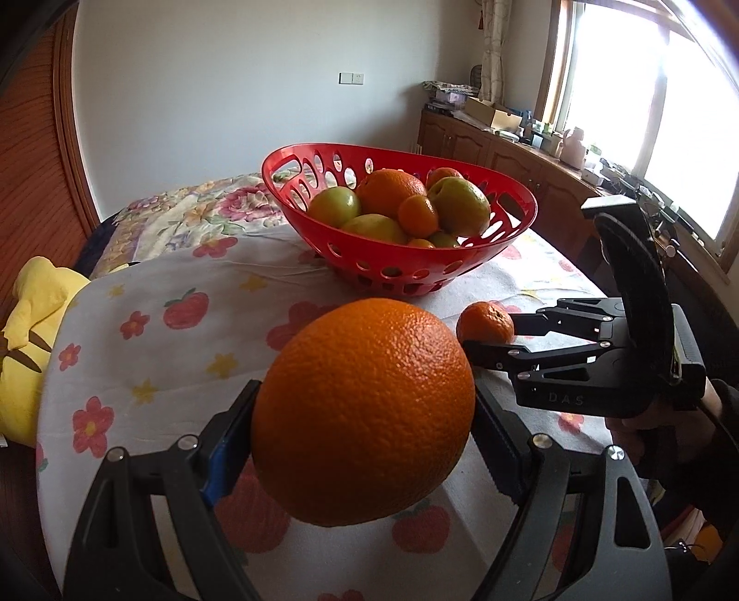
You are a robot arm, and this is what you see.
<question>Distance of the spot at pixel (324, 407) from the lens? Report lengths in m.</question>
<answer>approximately 0.068 m</answer>
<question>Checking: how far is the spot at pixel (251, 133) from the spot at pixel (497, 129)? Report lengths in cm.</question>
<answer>approximately 153.1 cm</answer>
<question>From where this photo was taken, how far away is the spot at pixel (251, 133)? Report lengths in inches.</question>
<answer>approximately 58.6 in</answer>
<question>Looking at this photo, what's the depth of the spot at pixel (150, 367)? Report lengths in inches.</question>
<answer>approximately 6.9 in</answer>
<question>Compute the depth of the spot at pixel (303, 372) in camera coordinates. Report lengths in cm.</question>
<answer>approximately 7.5 cm</answer>
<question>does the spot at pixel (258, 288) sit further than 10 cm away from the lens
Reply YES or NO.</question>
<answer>YES</answer>
